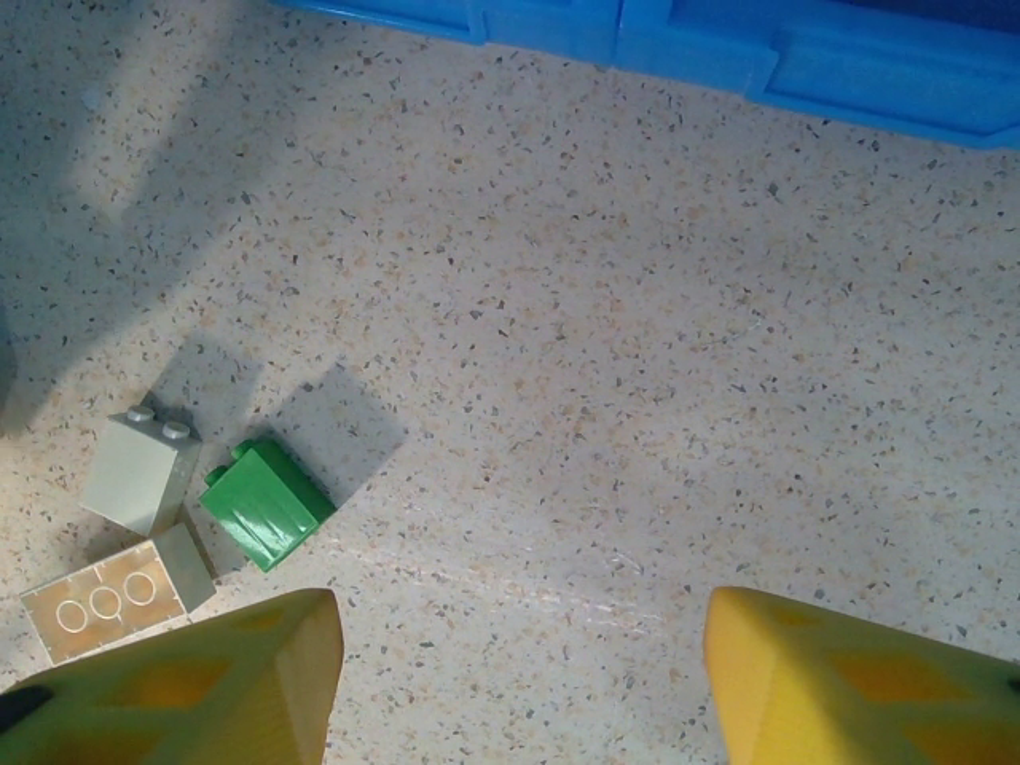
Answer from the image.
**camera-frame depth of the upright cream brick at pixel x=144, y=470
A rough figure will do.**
23 centimeters

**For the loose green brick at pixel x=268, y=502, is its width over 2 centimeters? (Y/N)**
Y

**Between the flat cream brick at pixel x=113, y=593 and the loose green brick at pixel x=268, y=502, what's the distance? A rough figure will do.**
7 centimeters

